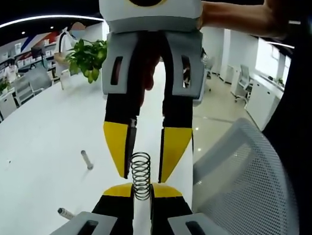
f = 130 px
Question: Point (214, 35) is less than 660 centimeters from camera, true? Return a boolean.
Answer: True

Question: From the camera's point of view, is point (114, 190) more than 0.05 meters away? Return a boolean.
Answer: True

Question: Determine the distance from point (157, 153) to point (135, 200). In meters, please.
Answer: That's roughly 0.139 meters.

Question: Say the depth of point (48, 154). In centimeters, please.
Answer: Roughly 26.8 centimeters.

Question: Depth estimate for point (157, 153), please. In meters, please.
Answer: 0.320 meters, roughly.

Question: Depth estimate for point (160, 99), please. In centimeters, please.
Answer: Somewhere near 59.4 centimeters.

